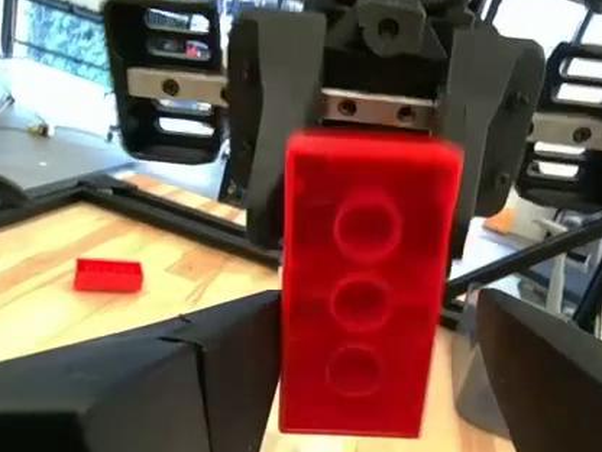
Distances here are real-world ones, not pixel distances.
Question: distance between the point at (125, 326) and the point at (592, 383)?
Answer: 18 inches

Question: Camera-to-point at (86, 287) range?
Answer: 20 inches

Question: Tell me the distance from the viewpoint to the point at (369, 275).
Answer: 4 inches

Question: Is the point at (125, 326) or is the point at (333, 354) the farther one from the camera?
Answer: the point at (125, 326)

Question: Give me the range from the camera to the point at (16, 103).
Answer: 157 inches

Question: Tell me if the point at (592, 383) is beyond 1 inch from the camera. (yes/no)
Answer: yes

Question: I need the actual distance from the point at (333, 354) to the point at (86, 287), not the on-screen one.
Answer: 18 inches

